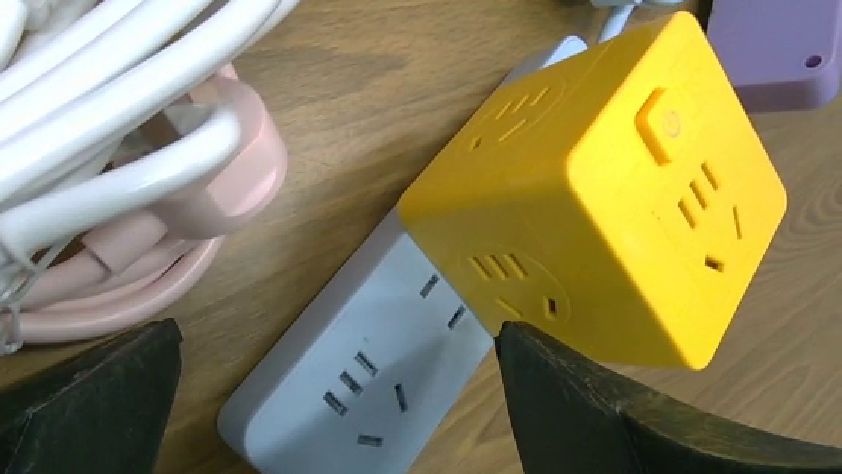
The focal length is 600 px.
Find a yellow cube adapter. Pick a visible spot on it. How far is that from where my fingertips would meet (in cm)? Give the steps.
Where the fingertips would meet: at (337, 333), depth: about 14.9 cm
Yellow cube adapter: at (604, 205), depth: about 11.1 cm
Forward = object depth - fingertip depth = 11.1 - 14.9 = -3.8 cm
Right of the fingertips: about 5.2 cm
Down from the fingertips: about -2.8 cm
Distance = sqrt(forward^2 + right^2 + down^2) = sqrt((-3.8)^2 + 5.2^2 + (-2.8)^2) = 7.0 cm
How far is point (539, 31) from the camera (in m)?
0.230
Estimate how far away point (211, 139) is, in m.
0.101
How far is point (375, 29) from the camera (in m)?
0.191
